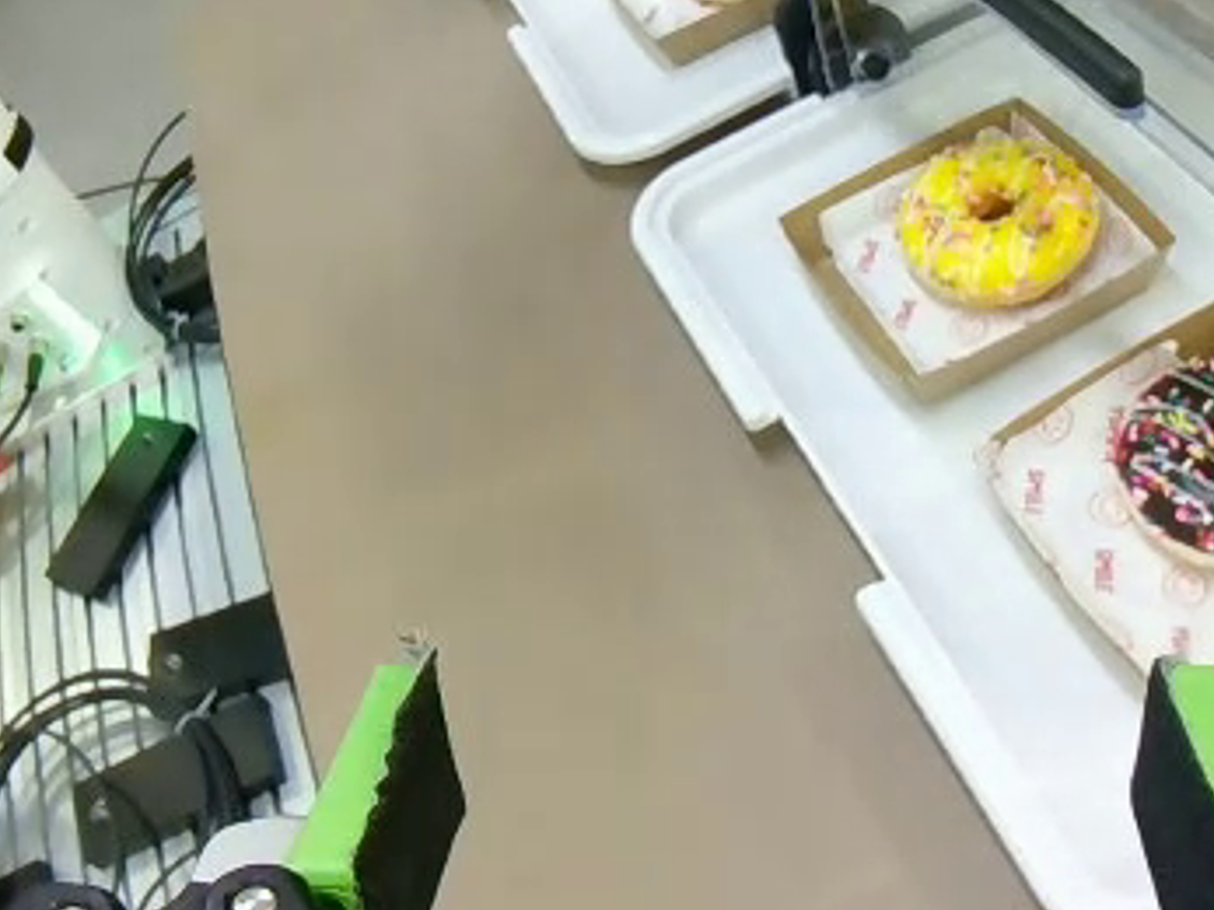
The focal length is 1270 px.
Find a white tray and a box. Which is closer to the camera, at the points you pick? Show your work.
White tray: at (1026, 701), depth ~ 45.2 cm
Box: at (988, 337), depth ~ 56.3 cm
Depths: 45.2 < 56.3
Answer: white tray
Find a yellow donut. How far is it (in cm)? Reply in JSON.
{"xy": [1002, 222], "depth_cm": 57.0}
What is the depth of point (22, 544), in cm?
85.9
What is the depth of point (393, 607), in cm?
56.6
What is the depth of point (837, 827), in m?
0.447
